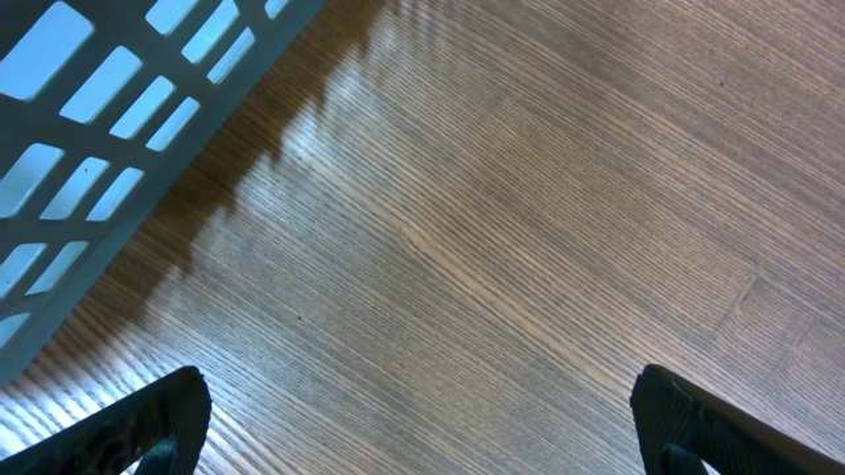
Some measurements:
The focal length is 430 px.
The off-center distance of the grey basket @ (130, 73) from the gripper centerline is 9.5cm to the left.
Projected onto the approach axis, the distance from the fingertips to the grey basket comes to 7.7cm.
The vertical component of the grey basket's offset from the gripper axis, in the wrist image, is 6.0cm up.
